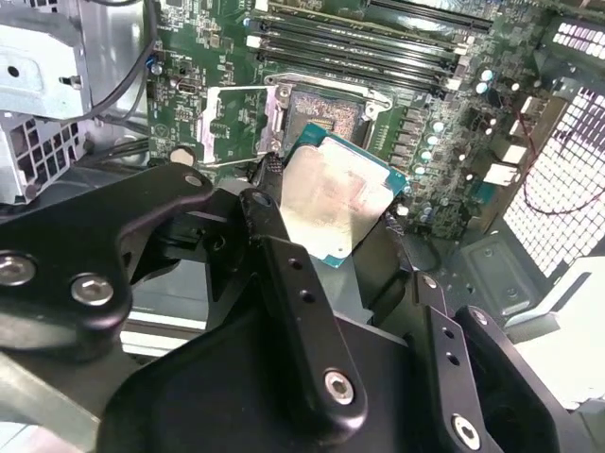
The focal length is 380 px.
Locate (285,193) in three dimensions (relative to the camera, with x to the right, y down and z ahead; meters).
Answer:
(-0.006, -0.012, 0.143)

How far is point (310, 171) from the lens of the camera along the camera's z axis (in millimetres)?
138

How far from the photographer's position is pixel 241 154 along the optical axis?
1.074 feet

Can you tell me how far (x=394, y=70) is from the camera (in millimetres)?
283

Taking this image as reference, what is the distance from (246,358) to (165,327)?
0.618 feet

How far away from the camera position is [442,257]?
1.142 ft

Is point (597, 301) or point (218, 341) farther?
point (597, 301)

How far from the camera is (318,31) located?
0.268 metres

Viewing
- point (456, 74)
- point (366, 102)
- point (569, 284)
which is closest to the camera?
point (569, 284)

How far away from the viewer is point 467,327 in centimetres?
10.8

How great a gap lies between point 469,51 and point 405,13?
57 millimetres

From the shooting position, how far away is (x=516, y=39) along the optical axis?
0.269 metres

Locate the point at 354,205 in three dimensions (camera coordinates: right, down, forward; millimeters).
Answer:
(21, -8, 146)

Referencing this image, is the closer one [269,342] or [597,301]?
[269,342]

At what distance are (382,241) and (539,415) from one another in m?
0.073

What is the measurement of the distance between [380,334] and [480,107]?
0.887ft

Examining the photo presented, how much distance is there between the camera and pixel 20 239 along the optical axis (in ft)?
0.200

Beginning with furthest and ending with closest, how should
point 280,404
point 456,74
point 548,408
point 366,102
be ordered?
1. point 366,102
2. point 456,74
3. point 548,408
4. point 280,404

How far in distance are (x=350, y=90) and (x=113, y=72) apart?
0.629 feet

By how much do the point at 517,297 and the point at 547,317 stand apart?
0.022 m

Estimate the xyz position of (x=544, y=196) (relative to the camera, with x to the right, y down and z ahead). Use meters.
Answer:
(0.177, -0.020, 0.269)

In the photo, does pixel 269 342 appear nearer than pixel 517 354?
Yes

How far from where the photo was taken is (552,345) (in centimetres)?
24.6
